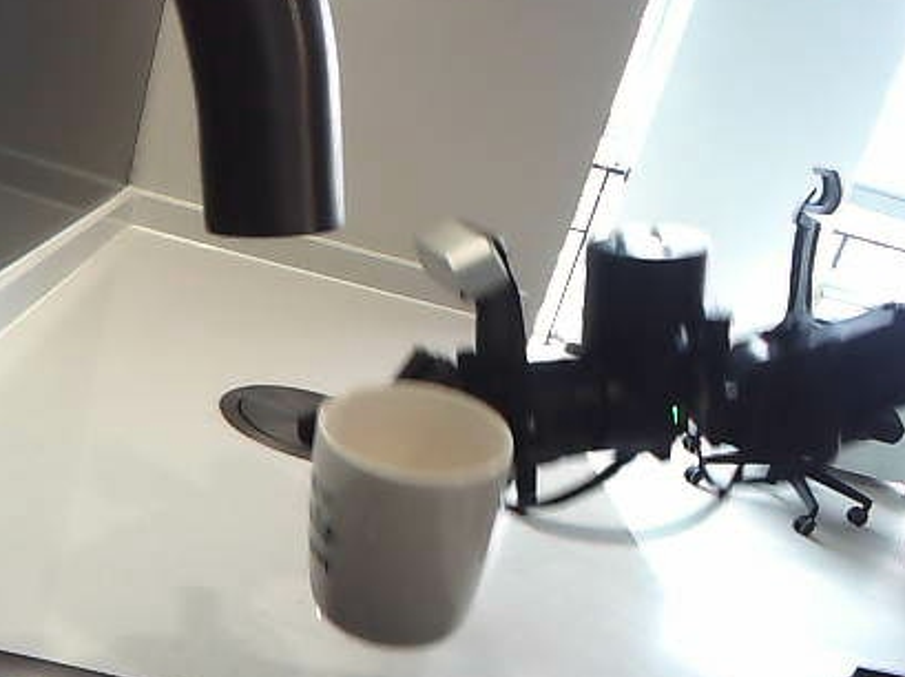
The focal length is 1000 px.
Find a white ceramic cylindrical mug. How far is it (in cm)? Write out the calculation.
Pixel: (377, 582)
Edge pixels: (380, 642), (424, 382)
Size in pixels = √((424 - 380)² + (642 - 382)²) = 264 px
Real size ≈ 12.2 cm
Depth = focal length · real size / size in pixels = 1000 · 12.2 / 264 = 46.2 cm
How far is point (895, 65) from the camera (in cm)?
397.2
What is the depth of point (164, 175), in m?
1.392
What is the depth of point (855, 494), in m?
3.317
